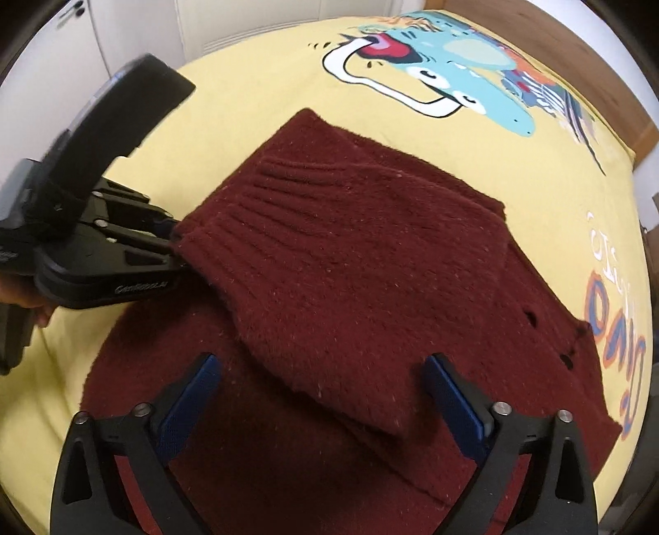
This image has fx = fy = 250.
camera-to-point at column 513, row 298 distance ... 16.3 centimetres
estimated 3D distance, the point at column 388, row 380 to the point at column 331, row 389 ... 2.9 centimetres
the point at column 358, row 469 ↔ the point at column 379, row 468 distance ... 1.3 centimetres
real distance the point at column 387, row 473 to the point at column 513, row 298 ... 15.9 centimetres
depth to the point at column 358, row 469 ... 11.9 centimetres
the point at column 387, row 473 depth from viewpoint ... 11.8 centimetres
